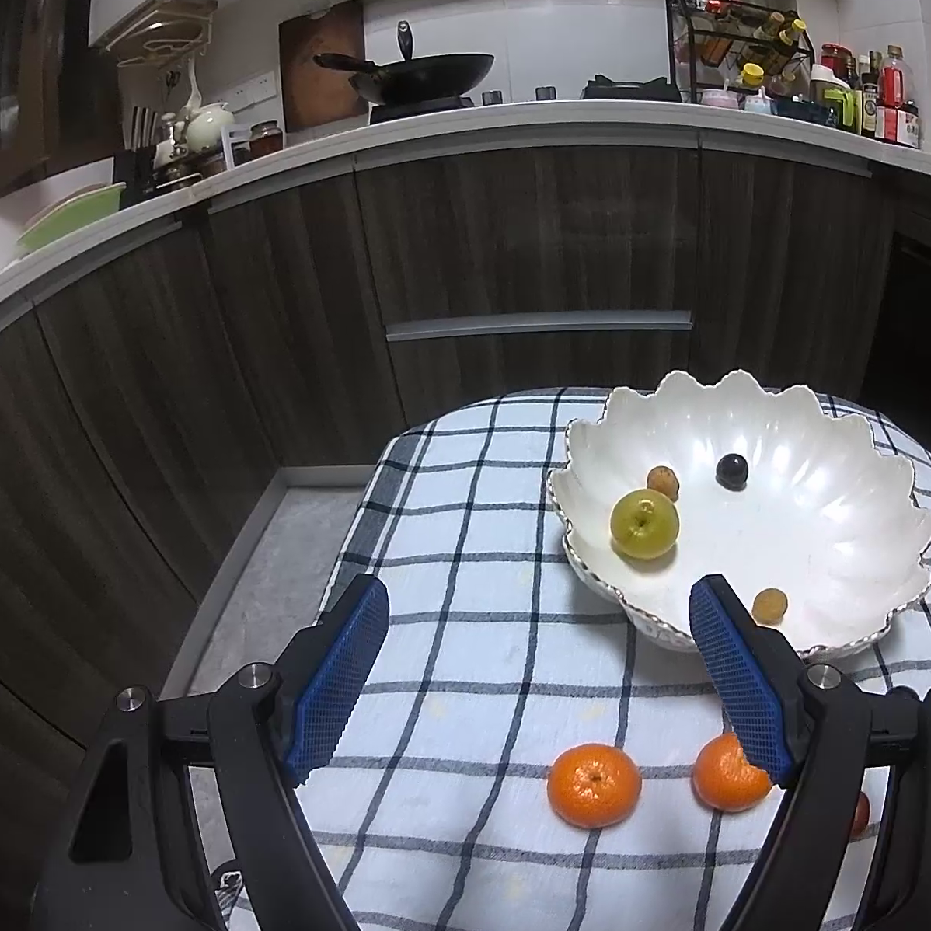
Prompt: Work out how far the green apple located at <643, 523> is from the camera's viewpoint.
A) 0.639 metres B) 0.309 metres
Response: B)

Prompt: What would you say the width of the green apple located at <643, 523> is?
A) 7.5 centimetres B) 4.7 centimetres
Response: B)

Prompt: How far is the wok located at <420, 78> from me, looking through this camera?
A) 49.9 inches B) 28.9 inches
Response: B)

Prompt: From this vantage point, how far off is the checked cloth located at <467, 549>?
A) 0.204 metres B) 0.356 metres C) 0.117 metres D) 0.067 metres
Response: B)

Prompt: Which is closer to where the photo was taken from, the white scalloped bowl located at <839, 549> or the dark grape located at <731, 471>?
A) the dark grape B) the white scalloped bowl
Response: B)

